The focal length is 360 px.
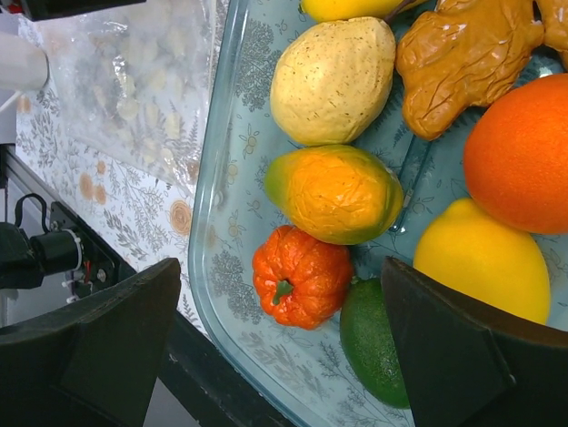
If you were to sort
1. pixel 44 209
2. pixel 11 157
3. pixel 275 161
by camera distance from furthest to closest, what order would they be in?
pixel 11 157, pixel 44 209, pixel 275 161

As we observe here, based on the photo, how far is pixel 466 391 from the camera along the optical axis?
0.258ft

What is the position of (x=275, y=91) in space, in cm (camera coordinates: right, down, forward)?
(-0.5, -7.7, 22.6)

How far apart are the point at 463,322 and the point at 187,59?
0.37 m

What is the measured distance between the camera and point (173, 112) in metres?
0.39

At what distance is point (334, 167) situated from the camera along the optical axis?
0.690 ft

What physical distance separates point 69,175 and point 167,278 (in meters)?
0.51

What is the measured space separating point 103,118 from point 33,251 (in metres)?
0.20

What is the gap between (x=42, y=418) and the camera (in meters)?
0.07

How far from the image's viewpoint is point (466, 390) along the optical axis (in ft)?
0.26

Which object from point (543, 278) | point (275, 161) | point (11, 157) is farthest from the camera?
point (11, 157)

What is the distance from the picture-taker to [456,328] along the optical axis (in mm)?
83

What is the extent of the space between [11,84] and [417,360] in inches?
24.92

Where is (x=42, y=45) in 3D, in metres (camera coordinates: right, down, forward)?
(-0.369, -0.256, 0.542)

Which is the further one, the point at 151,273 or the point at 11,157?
the point at 11,157

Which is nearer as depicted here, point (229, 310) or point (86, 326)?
point (86, 326)

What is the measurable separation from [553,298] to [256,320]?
0.807ft

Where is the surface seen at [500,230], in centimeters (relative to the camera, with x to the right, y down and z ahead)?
(11.0, 0.9, 17.9)

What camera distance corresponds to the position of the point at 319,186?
0.694ft

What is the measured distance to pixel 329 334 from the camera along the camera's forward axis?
1.016ft

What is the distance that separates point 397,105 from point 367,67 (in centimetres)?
5.7

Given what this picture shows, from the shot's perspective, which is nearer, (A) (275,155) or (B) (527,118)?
(B) (527,118)

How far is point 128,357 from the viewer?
0.325 ft
